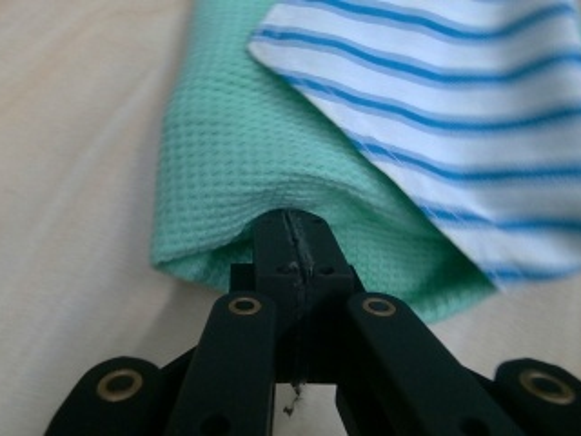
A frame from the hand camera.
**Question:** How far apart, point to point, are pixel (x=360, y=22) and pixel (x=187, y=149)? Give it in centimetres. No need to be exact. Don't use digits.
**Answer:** Seven centimetres.

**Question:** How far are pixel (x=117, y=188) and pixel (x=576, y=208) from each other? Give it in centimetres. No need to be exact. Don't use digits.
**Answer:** Fourteen centimetres.

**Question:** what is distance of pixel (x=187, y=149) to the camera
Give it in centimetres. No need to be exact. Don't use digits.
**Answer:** Nine centimetres.

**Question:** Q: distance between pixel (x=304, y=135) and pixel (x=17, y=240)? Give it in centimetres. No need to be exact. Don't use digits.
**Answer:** Eight centimetres.

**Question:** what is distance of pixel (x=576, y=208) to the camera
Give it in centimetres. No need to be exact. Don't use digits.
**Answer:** Thirteen centimetres.

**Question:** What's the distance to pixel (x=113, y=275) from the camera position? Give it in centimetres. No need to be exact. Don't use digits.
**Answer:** Ten centimetres.

